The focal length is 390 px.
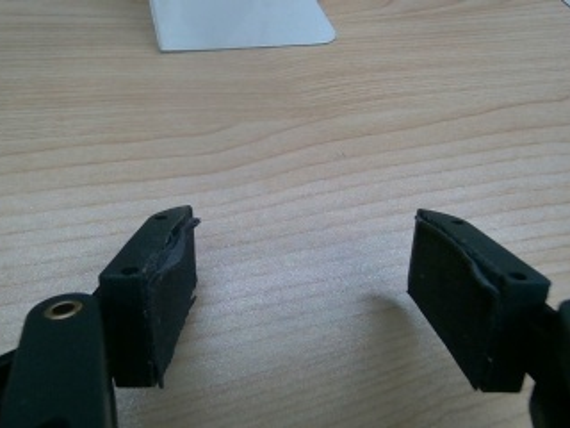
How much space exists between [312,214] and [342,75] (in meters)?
0.08

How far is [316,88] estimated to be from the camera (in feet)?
0.53

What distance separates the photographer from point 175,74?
0.16m

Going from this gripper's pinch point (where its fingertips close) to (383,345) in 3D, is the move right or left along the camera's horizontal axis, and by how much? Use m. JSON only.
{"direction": "right", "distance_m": 0.022}

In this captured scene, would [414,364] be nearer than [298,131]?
Yes

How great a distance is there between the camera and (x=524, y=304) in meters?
0.07

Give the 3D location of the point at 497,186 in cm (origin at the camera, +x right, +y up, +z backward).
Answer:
(7.7, 1.0, -14.4)

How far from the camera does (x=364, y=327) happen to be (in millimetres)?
106

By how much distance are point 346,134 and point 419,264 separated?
7.1cm

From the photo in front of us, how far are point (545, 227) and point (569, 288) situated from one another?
22 millimetres

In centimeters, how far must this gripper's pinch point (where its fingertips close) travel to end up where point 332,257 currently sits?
1.2

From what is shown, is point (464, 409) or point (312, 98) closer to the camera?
point (464, 409)

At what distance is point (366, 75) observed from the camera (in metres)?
0.17

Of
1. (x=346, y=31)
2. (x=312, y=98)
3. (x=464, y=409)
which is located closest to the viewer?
(x=464, y=409)

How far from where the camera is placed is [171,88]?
0.495ft

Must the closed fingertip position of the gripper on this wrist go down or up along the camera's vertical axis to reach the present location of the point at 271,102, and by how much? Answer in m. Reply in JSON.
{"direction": "up", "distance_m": 0.051}

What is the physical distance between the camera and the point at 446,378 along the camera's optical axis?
102 mm

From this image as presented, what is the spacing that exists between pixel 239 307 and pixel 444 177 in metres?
0.09

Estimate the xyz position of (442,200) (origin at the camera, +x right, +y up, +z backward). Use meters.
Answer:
(0.054, 0.005, -0.136)

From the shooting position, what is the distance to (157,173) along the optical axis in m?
0.13

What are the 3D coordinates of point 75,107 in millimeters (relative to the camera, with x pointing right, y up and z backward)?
(-77, 39, -138)

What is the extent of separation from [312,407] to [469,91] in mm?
151

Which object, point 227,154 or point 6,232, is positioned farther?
point 227,154

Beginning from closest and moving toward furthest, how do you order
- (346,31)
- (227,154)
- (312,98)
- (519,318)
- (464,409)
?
(519,318), (464,409), (227,154), (312,98), (346,31)

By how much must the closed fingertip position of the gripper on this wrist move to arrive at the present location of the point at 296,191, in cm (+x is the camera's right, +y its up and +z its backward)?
(-0.1, 1.4, -1.7)

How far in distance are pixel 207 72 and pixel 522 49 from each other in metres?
0.16

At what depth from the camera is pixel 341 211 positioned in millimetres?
127
